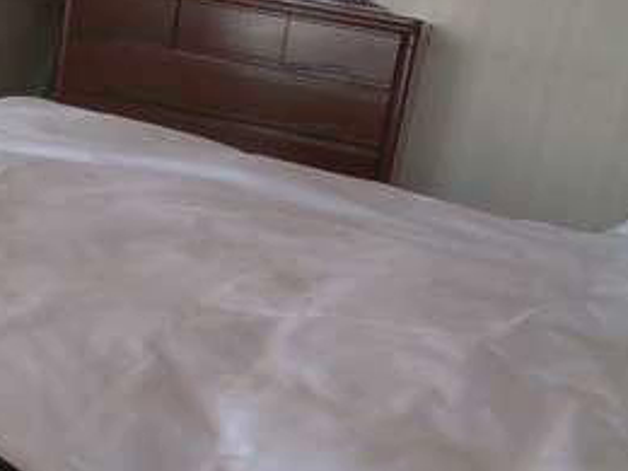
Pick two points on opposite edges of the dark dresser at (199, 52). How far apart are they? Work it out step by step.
Real size ≈ 112.5 cm
Edges: (63, 20), (407, 101)
Size in the image = √((407 − 63)² + (101 − 20)²) = 353 px
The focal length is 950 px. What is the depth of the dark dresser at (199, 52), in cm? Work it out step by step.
Distance from the camera = focal length × real size ÷ size in the image = 950 × 112.5 ÷ 353 = 302.8 cm
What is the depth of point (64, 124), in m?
1.371
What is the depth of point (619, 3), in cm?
306.9
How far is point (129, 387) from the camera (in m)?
0.580
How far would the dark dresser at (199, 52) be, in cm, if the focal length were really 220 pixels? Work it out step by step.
Distance from the camera = focal length × real size ÷ size in the image = 220 × 112.5 ÷ 353 = 70.1 cm
